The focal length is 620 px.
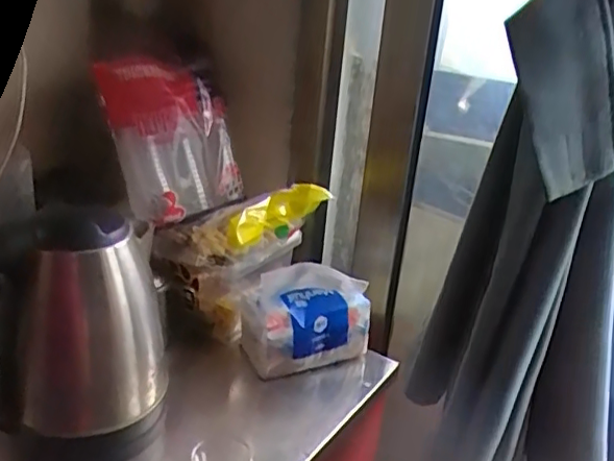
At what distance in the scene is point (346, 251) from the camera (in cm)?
106.1

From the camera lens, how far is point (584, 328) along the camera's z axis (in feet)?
1.824

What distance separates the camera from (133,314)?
58.8cm

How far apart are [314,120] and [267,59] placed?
0.114 meters

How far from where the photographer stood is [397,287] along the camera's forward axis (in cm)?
84.0

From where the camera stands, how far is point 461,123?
92.2 centimetres

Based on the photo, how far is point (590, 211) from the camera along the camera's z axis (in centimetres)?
52.0

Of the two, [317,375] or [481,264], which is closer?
[481,264]

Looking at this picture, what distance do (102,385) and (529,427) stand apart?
0.439 meters

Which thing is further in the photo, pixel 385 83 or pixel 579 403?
pixel 385 83

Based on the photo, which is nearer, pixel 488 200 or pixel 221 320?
pixel 488 200

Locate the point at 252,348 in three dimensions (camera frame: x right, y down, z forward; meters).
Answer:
(-0.067, 0.147, 0.763)

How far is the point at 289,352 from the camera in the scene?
0.736 meters

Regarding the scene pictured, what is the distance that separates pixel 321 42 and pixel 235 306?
0.352 metres

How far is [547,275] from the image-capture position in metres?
0.546

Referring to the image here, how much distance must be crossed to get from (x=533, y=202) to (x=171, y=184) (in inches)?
17.97

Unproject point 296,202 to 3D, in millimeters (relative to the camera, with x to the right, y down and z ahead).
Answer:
(-14, -36, 811)

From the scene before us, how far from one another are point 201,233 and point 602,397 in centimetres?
48.4

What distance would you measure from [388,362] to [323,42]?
16.31 inches

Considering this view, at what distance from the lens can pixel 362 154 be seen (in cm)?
94.2

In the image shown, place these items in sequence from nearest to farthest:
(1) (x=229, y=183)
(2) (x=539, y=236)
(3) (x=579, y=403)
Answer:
(2) (x=539, y=236)
(3) (x=579, y=403)
(1) (x=229, y=183)

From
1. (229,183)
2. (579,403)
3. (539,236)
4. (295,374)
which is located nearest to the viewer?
(539,236)

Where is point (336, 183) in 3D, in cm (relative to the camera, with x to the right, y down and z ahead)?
(4.8, -7.8, 100.9)
